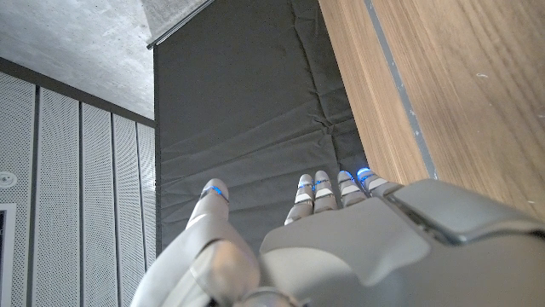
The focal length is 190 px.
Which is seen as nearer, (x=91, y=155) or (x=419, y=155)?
(x=419, y=155)

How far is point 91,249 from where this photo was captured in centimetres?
115.4

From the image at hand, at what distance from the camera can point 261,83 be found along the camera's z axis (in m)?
0.741

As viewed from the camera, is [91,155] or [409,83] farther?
[91,155]

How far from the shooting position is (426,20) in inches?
6.63

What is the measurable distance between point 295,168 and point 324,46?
1.320 ft

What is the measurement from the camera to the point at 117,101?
1.478 m

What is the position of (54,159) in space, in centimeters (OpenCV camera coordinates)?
(-127.3, -1.7, 110.0)

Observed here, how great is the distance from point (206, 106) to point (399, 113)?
761mm

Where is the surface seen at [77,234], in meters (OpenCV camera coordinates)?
(-1.154, 0.383, 1.109)

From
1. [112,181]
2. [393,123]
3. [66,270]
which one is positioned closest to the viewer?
[393,123]

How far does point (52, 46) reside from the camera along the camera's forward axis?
989mm

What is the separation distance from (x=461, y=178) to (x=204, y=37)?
3.467ft

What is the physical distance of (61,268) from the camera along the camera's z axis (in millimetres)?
1015

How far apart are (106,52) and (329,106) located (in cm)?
129.0

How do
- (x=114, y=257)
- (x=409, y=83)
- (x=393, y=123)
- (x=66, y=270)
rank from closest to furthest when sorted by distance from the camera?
(x=409, y=83), (x=393, y=123), (x=66, y=270), (x=114, y=257)

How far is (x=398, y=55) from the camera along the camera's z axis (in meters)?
0.226

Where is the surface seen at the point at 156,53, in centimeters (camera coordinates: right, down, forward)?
(-64.1, -55.1, 103.3)

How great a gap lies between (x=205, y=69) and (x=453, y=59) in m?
0.910

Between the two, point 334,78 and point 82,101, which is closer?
point 334,78

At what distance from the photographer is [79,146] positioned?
1224mm

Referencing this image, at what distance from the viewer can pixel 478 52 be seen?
12.9 centimetres

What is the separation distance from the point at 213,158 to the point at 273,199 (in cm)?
30.4
